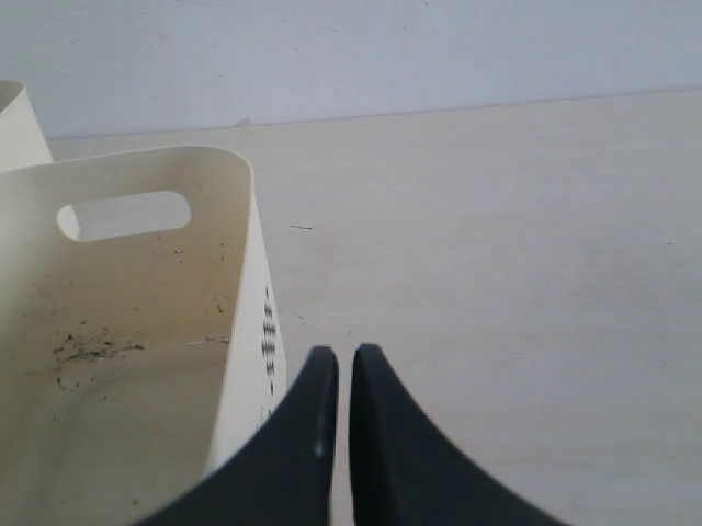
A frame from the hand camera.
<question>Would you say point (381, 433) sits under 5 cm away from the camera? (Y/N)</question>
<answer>N</answer>
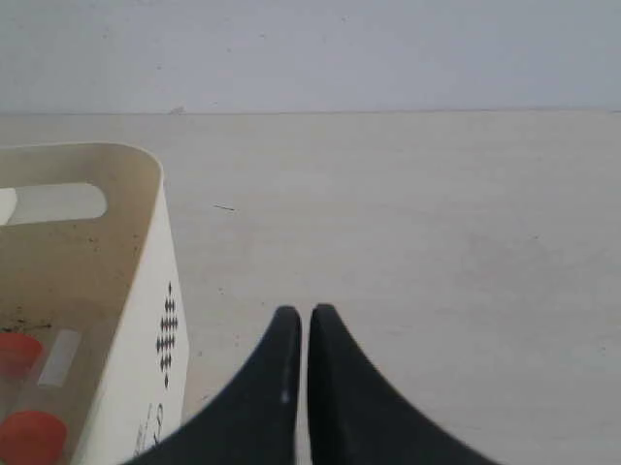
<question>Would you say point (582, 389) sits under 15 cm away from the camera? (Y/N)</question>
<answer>N</answer>
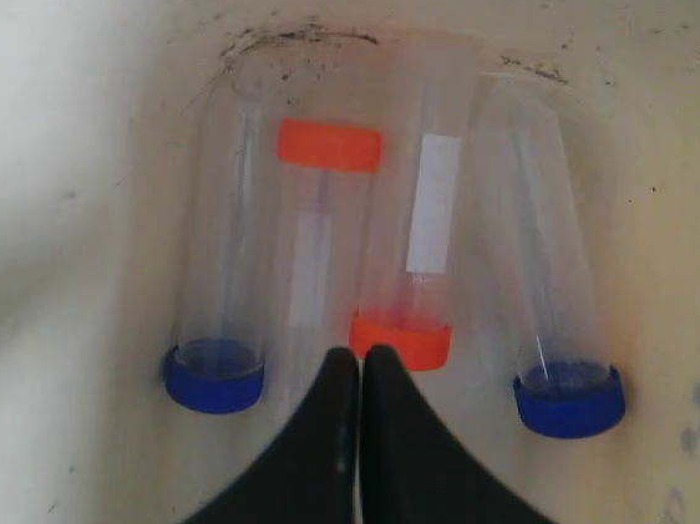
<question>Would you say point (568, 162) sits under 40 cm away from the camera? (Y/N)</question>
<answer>Y</answer>
